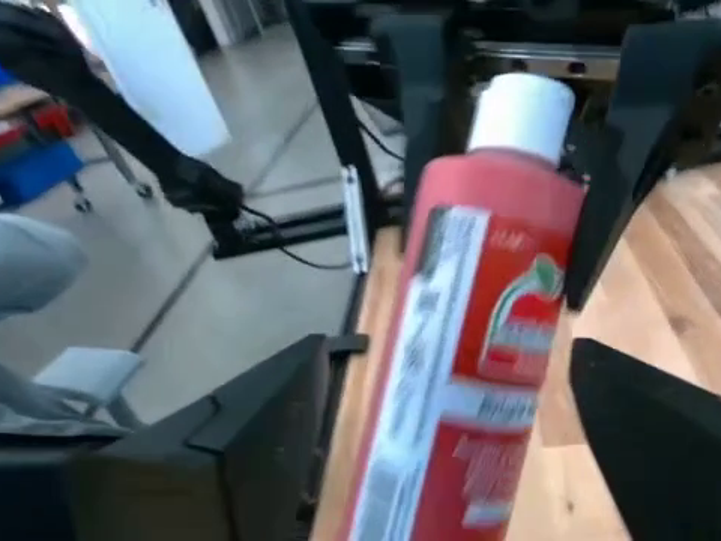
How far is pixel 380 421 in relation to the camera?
13.5cm

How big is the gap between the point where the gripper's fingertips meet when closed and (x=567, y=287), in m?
0.046

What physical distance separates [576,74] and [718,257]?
443 millimetres

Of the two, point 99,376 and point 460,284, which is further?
point 99,376

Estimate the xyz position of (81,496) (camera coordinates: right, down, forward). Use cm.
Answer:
(-2.0, 1.7, 3.8)

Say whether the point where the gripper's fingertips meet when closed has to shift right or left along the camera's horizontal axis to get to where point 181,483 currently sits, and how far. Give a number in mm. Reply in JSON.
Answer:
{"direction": "left", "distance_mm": 38}

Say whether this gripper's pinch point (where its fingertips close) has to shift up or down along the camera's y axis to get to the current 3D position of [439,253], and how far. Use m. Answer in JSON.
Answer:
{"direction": "up", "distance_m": 0.024}

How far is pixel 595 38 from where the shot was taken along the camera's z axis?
0.152 metres

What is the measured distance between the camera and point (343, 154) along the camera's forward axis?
693 millimetres

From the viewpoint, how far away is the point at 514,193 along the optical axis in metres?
0.124

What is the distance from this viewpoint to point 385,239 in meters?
0.727

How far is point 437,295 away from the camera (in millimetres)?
128

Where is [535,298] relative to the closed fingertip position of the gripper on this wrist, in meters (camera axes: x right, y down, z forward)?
(0.026, -0.012, 0.017)

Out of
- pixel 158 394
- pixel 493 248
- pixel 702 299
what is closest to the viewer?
pixel 493 248

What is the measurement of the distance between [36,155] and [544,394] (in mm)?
3943

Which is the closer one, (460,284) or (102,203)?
(460,284)

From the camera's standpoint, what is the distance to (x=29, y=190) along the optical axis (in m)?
3.429

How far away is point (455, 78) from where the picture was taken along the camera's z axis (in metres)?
0.166

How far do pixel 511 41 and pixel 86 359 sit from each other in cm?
92.1

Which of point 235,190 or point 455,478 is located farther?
point 235,190

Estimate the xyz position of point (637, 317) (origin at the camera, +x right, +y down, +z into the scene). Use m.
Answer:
(0.270, 0.046, 0.450)

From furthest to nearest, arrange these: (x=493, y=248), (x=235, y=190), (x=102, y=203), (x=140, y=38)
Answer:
(x=102, y=203) > (x=140, y=38) > (x=235, y=190) > (x=493, y=248)

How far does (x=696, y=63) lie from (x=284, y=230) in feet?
2.395

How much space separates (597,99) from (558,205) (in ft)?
0.202

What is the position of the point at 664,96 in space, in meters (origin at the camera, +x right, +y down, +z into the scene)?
(0.083, -0.047, 0.125)

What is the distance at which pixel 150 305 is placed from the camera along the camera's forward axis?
2.506 m

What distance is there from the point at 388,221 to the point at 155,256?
2587mm
